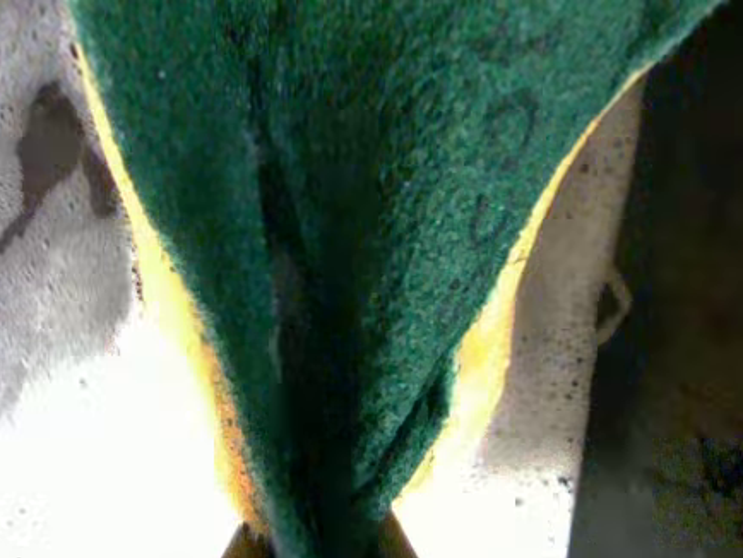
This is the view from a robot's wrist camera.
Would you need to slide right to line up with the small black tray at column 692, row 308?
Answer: yep
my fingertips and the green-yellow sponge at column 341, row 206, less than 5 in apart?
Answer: yep
